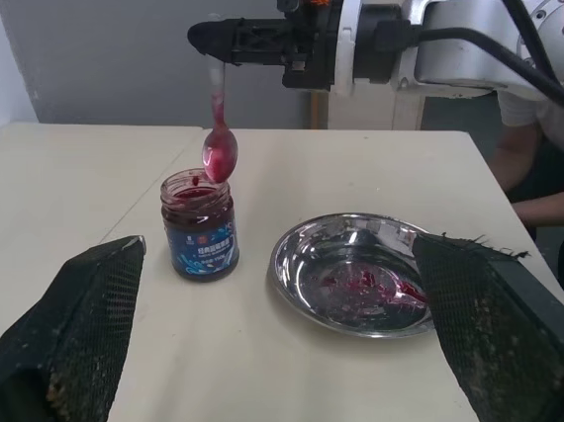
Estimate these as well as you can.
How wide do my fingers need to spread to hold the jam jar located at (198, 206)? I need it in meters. 0.051 meters
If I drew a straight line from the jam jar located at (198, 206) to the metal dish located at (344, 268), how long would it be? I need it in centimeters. 12.7 centimeters
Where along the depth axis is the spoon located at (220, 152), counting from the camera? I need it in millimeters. 254 millimeters
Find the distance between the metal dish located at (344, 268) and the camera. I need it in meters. 0.313 meters
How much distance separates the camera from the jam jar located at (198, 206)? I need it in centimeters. 28.1 centimeters
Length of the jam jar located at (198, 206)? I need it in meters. 0.090 meters
